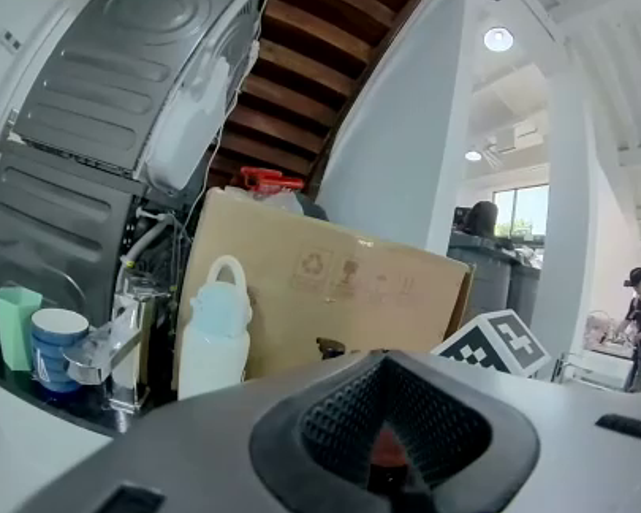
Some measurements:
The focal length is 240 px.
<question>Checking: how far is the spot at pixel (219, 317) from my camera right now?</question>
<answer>Roughly 27.5 cm from the viewpoint.</answer>
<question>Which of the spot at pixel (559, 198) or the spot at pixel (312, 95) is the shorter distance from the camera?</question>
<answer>Pretty sure it's the spot at pixel (559, 198).</answer>
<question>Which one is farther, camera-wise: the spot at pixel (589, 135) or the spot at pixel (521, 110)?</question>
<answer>Farther: the spot at pixel (521, 110)</answer>
